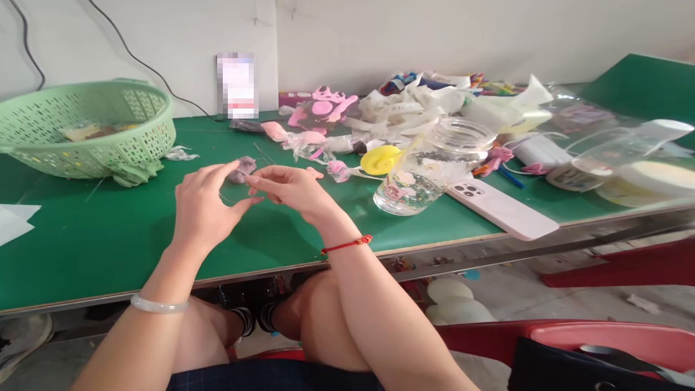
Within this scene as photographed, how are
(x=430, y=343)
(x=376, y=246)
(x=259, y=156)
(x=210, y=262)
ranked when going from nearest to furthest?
(x=430, y=343) → (x=210, y=262) → (x=376, y=246) → (x=259, y=156)

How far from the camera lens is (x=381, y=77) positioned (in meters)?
0.788

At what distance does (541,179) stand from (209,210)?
1.966 feet

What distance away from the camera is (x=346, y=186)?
0.430 meters

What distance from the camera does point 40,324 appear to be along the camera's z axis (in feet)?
1.202

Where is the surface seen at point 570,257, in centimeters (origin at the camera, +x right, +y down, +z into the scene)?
(105.8, 42.3, 148.4)

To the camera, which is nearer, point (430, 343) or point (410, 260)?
point (430, 343)

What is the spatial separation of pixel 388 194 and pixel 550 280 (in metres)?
1.365

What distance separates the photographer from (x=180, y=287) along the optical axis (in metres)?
0.184

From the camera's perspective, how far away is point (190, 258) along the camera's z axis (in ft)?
0.640

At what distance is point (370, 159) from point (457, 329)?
50.4 cm

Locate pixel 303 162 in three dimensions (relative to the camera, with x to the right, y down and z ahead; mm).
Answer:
(-88, -87, 457)

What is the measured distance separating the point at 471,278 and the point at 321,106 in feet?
3.779

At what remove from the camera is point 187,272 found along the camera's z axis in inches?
7.54

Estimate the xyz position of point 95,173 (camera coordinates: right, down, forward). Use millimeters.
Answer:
(-403, -56, 278)

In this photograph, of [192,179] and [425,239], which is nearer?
[192,179]

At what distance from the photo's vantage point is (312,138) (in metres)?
0.512

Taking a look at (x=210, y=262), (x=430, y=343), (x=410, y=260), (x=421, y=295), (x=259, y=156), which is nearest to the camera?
(x=430, y=343)

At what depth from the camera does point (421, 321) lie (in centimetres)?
23.3

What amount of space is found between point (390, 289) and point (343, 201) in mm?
199

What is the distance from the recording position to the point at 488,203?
1.475ft

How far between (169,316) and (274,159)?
1.230ft
